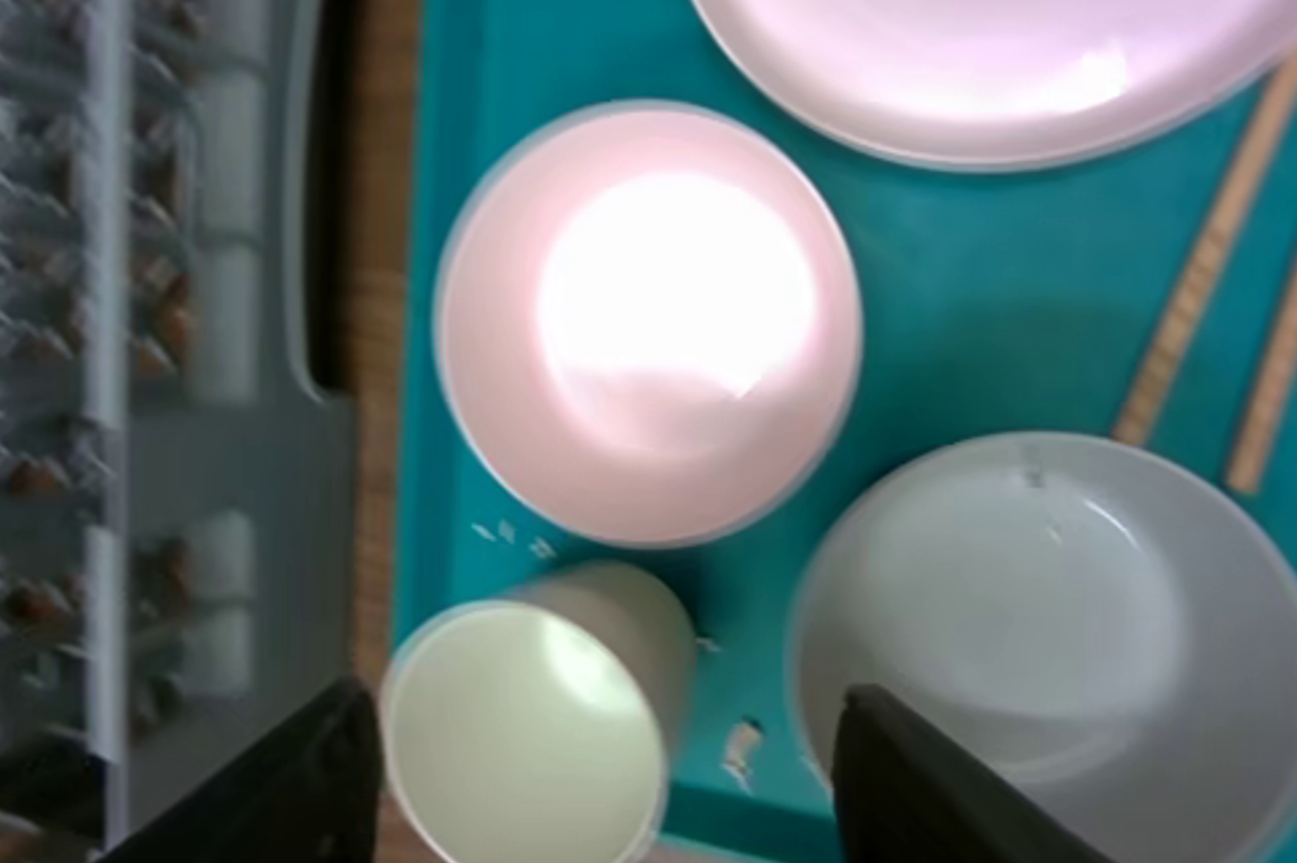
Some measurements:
Verify: width of the white bowl seen at column 649, row 317 > 0.06 m? Yes.
What's the distance to the white bowl seen at column 649, row 317 from the camera position? [m] Reply in plain English. The camera is 0.278 m from the white bowl seen at column 649, row 317.
Taking depth into account, what's the distance between the white bowl seen at column 649, row 317 and the teal tray seen at column 1014, row 263? [m] Reply in plain English. Straight line: 0.108 m.
please estimate depth for the teal tray
[m] Reply in plain English. Close to 0.248 m.
